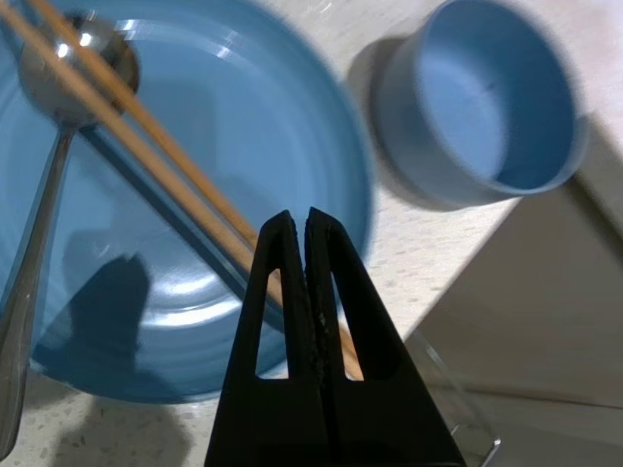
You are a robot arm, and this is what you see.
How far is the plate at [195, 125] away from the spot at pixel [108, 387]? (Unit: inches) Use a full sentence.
The vector from the plate at [195, 125] to the spot at pixel [108, 387] has a length of 5.6 in.
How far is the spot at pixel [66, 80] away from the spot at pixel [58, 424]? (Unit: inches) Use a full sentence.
The vector from the spot at pixel [66, 80] to the spot at pixel [58, 424] has a length of 6.0 in.
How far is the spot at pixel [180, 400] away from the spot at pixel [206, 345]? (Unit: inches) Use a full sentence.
The vector from the spot at pixel [180, 400] to the spot at pixel [206, 345] has a length of 1.1 in.
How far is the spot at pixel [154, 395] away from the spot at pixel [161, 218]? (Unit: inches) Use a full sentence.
The vector from the spot at pixel [154, 395] to the spot at pixel [161, 218] has a length of 3.4 in.
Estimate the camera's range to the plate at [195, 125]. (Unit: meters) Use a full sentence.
Along the camera's viewing axis, the plate at [195, 125] is 0.263 m out.
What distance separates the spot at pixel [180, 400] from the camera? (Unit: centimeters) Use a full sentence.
The z-distance from the camera to the spot at pixel [180, 400] is 20.6 cm.
